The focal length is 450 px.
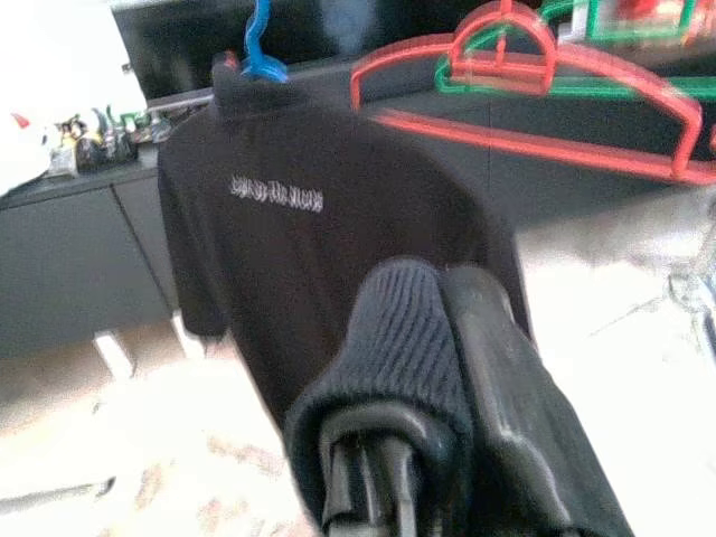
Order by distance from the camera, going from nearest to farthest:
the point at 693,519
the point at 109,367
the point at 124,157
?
the point at 693,519
the point at 124,157
the point at 109,367

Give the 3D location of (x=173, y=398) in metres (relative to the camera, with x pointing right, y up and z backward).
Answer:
(-0.446, -0.328, -1.111)

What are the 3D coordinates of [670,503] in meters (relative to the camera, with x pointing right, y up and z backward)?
(0.519, -0.398, -0.761)

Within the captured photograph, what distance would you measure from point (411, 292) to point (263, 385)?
0.530m

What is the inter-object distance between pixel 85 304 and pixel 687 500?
1.151m

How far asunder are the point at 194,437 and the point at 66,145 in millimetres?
665

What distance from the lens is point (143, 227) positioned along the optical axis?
0.881 meters

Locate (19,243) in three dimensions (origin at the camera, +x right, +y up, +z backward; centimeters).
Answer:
(-62.6, 3.8, -84.9)

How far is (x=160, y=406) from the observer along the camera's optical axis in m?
1.096

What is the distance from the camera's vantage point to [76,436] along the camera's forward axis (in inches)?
41.47

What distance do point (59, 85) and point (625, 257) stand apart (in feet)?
5.188

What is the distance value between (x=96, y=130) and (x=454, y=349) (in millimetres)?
1211

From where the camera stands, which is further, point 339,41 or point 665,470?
point 339,41

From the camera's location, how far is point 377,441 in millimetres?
64

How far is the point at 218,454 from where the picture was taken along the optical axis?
96.0cm

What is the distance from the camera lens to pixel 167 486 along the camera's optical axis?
91.5cm

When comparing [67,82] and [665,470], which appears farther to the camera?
[67,82]

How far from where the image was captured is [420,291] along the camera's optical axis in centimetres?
7.4

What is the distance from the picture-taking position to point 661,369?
99.7cm

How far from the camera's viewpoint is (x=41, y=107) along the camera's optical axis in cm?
111.1

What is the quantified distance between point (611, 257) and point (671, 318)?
0.279 m

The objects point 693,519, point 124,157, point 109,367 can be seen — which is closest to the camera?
point 693,519

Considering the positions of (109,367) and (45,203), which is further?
(109,367)
